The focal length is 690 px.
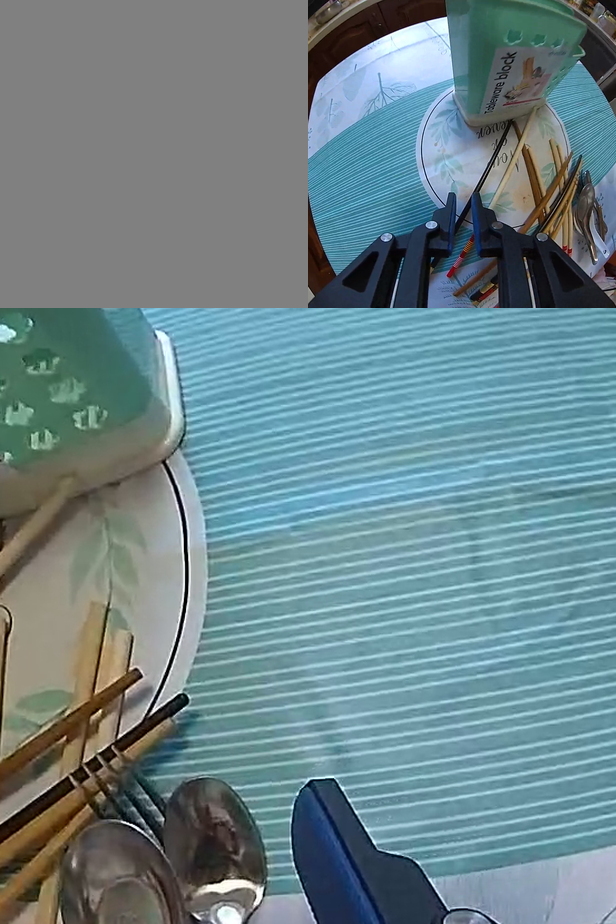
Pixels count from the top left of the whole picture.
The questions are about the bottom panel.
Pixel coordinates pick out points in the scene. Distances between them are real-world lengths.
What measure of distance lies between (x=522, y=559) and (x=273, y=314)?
133 mm

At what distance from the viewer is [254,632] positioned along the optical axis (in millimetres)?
214

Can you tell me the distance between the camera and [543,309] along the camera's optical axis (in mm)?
236

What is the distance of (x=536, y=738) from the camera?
19.1 cm

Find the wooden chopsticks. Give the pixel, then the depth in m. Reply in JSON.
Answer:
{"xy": [35, 836], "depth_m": 0.201}

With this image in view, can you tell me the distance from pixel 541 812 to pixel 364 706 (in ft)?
0.200

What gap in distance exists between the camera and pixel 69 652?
22.0 cm

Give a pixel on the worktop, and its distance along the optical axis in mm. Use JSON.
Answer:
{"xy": [485, 553], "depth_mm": 211}

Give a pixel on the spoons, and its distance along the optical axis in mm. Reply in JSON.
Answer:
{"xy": [216, 838], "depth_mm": 190}

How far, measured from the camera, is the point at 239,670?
0.691 feet

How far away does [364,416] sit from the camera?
0.232 m

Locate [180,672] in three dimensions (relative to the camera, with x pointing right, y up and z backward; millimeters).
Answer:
(-39, -18, -213)

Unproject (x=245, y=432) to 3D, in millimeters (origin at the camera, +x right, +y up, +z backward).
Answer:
(-20, 64, -237)

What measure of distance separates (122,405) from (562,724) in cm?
16.3

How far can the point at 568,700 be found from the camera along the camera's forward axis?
193 mm

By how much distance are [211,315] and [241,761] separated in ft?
0.566

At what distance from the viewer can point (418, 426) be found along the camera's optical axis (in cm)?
22.8
